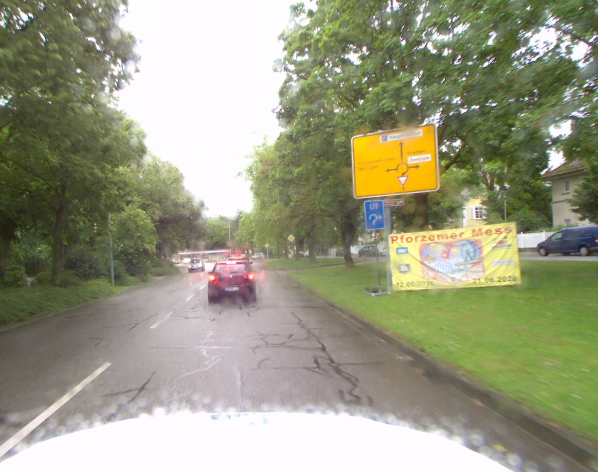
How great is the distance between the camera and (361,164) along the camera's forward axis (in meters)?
13.7

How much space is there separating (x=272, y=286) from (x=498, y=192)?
2894cm

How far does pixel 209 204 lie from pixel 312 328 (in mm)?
45279

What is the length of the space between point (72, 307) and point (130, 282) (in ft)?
37.6

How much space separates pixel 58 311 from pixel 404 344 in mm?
12027

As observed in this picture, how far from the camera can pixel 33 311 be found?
11744 mm

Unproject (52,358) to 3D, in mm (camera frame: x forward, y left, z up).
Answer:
(5957, 4050, -1977)

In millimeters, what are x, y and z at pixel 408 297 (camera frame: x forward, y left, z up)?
(11404, -2838, -1667)

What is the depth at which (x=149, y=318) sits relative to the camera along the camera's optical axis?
988 cm

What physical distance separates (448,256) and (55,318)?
12.3 metres

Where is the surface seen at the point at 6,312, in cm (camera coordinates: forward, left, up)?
(1035, 846, -217)

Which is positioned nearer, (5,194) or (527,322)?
(527,322)

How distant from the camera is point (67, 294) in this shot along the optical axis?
14829mm

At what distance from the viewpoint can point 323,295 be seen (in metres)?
14.5

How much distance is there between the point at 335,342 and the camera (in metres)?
7.33

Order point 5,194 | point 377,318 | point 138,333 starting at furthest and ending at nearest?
point 5,194
point 377,318
point 138,333

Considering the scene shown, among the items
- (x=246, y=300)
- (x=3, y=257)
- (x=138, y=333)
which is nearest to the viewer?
(x=138, y=333)

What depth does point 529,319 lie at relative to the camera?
294 inches

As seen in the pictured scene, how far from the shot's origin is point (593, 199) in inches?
1241

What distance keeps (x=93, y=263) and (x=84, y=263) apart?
0.47 meters

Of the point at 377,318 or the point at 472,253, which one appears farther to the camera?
the point at 472,253

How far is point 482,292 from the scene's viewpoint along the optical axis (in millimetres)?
11091

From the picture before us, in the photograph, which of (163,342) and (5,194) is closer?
(163,342)
